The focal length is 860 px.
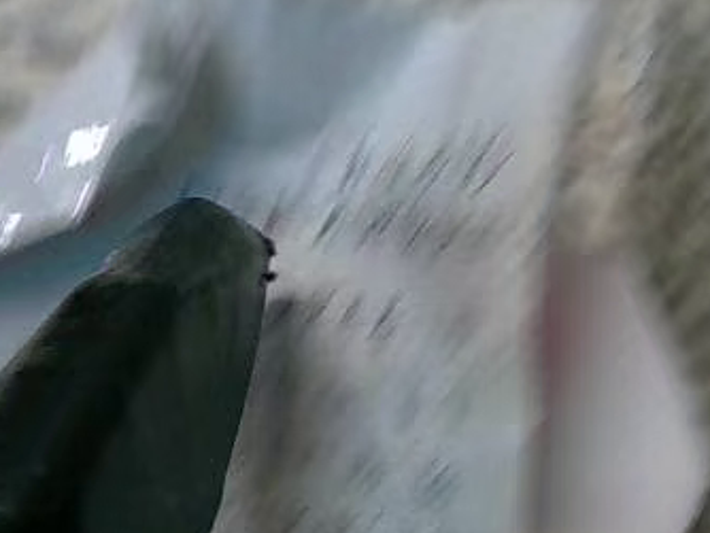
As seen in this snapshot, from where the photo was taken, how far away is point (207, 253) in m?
0.087

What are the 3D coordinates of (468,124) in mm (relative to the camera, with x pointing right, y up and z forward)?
(16, 20, 122)

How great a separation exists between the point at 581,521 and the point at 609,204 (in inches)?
2.03

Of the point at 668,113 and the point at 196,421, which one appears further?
the point at 668,113

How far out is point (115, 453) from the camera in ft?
0.216

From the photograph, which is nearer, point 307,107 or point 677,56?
point 307,107

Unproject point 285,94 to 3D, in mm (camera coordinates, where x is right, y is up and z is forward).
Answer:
(-10, 26, 133)

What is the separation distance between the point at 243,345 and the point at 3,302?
0.128 ft

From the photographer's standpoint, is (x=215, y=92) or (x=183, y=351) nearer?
(x=183, y=351)

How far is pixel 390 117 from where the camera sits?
125mm

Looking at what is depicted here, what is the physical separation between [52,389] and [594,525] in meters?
0.067

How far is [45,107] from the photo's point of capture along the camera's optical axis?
0.432ft

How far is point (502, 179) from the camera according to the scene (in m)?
0.119

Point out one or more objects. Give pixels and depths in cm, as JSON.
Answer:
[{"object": "crumpled printed wrapper", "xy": [438, 453], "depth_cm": 10.3}]

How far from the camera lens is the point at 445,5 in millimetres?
155

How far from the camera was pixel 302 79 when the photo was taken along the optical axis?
13.4cm

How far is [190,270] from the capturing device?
8.2cm

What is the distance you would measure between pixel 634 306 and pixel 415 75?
0.156 feet
